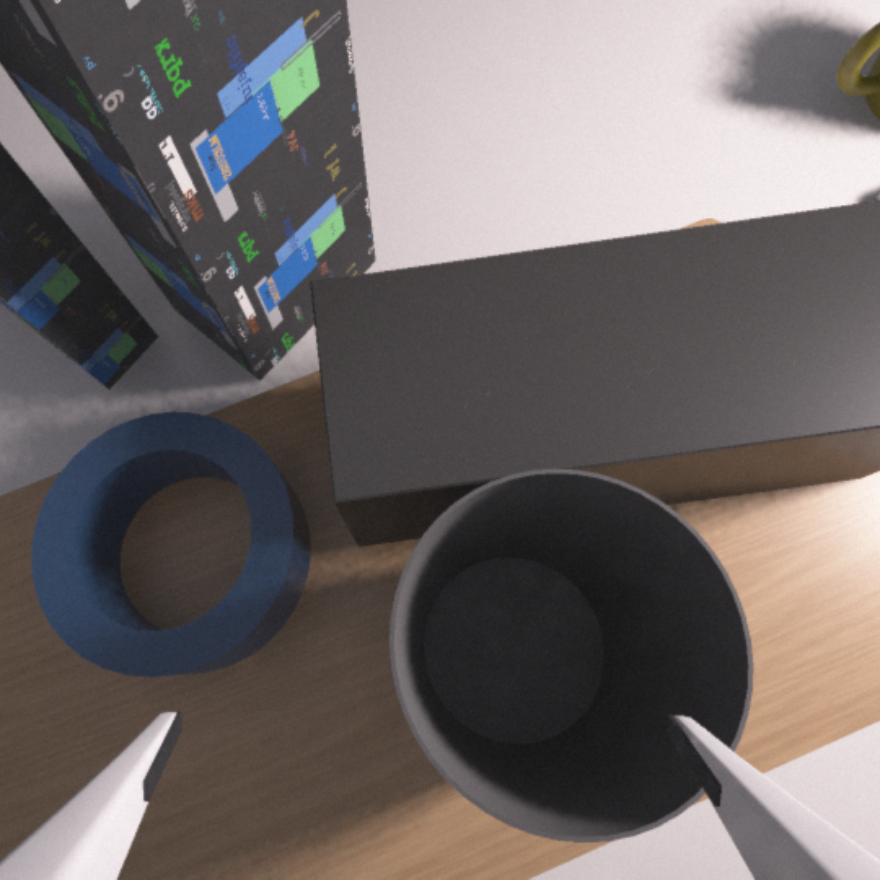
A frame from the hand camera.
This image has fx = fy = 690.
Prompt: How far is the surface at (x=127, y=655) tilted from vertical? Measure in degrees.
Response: 90°

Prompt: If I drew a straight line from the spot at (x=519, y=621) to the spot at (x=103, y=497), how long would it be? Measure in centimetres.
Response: 19.4 centimetres

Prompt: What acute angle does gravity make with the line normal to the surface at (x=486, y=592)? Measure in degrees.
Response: 0°

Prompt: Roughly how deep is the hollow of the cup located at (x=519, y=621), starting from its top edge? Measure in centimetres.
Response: 11.8 centimetres

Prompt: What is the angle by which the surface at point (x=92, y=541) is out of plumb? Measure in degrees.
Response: 0°

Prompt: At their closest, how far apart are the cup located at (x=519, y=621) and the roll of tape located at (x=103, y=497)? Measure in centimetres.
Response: 5.4 centimetres

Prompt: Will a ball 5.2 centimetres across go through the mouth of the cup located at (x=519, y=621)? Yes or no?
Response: yes

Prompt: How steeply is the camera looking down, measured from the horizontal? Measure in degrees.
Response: 72°

